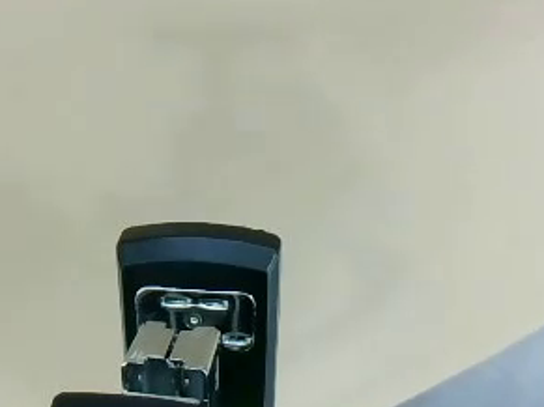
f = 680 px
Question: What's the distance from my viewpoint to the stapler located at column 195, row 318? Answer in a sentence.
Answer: Its depth is about 0.124 metres.

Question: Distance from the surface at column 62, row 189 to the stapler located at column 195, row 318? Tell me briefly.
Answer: Estimated: 0.293 metres.

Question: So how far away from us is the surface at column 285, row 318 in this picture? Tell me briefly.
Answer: Roughly 0.466 metres from the viewpoint.

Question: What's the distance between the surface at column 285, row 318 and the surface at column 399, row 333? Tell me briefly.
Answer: Close to 0.092 metres.

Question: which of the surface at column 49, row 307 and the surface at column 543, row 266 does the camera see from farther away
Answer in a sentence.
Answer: The surface at column 543, row 266 is further away.

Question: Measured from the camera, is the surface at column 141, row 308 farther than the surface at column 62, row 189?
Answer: no

